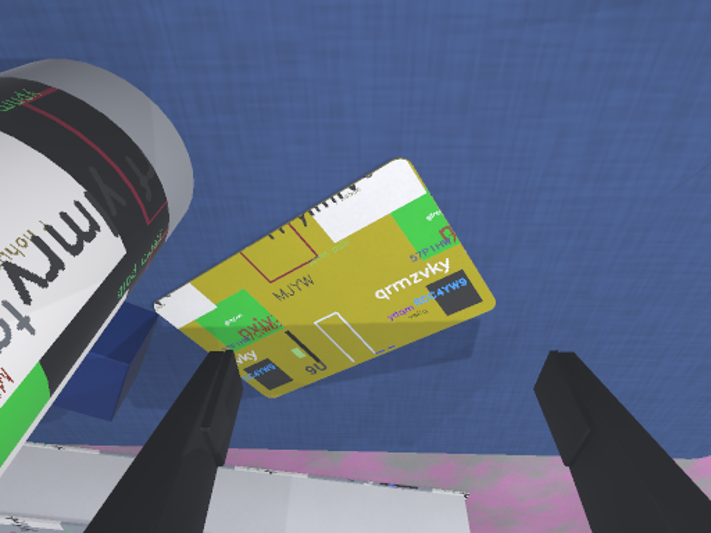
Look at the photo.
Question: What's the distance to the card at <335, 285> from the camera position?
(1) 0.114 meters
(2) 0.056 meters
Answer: 1

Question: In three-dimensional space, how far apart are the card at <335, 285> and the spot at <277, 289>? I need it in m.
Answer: 0.017 meters

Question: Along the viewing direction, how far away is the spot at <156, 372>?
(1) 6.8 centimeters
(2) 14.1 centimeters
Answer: 2

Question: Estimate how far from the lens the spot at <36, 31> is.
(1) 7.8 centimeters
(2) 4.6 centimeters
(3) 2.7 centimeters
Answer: 1

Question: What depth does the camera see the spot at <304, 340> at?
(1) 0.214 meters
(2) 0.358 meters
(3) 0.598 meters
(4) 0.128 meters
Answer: 4

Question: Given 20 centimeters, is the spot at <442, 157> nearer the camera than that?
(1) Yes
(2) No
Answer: 1

